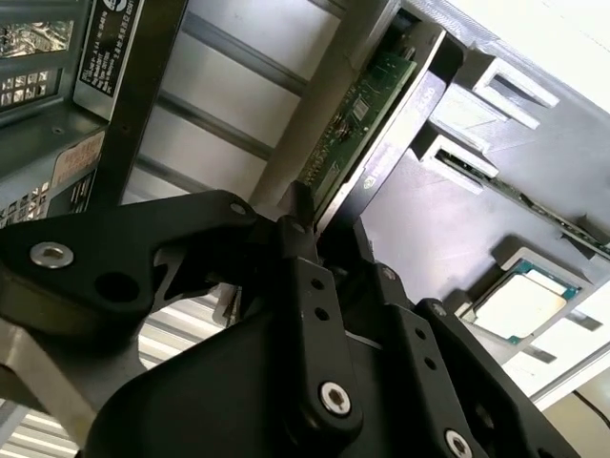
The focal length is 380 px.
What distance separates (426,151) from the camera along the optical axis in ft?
0.560

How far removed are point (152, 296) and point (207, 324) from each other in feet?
0.722

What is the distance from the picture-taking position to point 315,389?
0.062 m

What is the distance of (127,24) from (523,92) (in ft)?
0.557

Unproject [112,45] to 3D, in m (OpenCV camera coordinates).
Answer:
(-0.083, -0.079, 0.162)

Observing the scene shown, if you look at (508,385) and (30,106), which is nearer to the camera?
(508,385)

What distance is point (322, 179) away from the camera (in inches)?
5.64

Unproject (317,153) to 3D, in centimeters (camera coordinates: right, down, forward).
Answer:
(0.6, -3.3, 16.7)

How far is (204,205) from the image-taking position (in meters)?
0.102

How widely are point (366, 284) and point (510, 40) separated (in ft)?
0.456

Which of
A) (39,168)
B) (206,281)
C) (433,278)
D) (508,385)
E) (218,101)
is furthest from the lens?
(433,278)

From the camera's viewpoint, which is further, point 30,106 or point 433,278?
point 433,278

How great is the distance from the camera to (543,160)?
194 mm

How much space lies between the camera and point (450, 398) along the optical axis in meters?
0.074

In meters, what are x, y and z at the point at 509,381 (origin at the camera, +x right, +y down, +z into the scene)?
(0.050, 0.037, 0.091)

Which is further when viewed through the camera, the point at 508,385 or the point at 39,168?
the point at 39,168

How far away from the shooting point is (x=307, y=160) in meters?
0.178

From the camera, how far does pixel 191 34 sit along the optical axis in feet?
0.579

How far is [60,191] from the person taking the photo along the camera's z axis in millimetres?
166

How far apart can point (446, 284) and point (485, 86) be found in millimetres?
126

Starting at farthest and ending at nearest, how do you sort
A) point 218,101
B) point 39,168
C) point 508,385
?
point 218,101, point 39,168, point 508,385

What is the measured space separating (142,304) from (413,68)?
0.096m

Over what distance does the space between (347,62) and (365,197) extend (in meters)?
0.074
